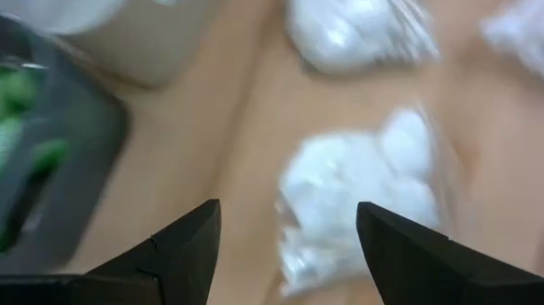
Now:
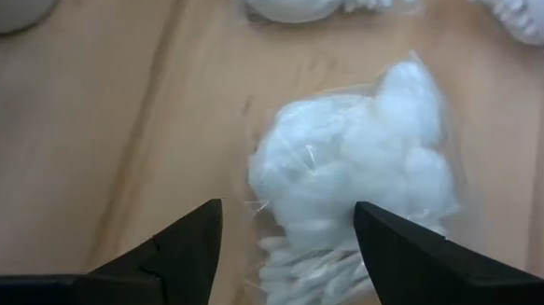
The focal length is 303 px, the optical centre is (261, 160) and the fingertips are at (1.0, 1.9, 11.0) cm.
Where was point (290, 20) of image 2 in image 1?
[337, 72]
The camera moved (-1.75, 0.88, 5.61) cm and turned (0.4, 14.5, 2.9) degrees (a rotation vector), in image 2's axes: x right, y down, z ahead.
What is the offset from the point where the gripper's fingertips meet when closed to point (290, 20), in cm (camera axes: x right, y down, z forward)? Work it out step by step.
In image 1: (337, 72)
Lens distortion: small
With the camera's turn undone = (337, 72) rotated by (-0.4, -14.5, -2.9) degrees = (254, 75)
Parallax in y = 75 − 20 = 55 px
Pixels from centre = 75 − 160 = -85 px
Depth = (focal length × move down − pixels from centre × move ahead) ÷ parallax = (303 × 0.88 − (-85) × 5.61) ÷ 55 = (266.64 − (-476.85)) ÷ 55 = 743.49 ÷ 55 = 13.5 cm
Right of the camera = (x − centre x) × depth ÷ focal length = (290 − 261) × 13.5 ÷ 303 = 1.3 cm
Down from the camera = (y − centre y) × depth ÷ focal length = (20 − 160) × 13.5 ÷ 303 = -6.2 cm
Offset = (right, down, depth) − fingertips = (1.3, -6.2, 13.5) − (1.0, 1.9, 11.0) = (0.3, -8.1, 2.5) cm
Would the fingertips close on that exact spot? no
